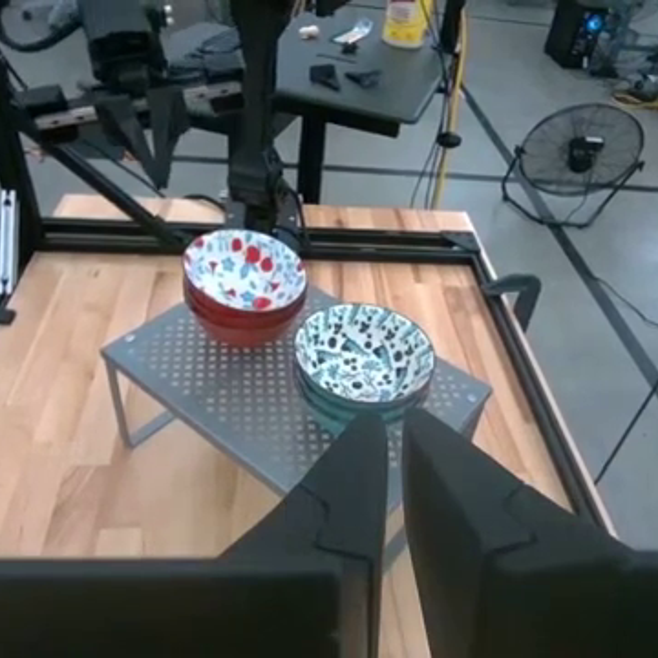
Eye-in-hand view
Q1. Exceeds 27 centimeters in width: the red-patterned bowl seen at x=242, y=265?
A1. No.

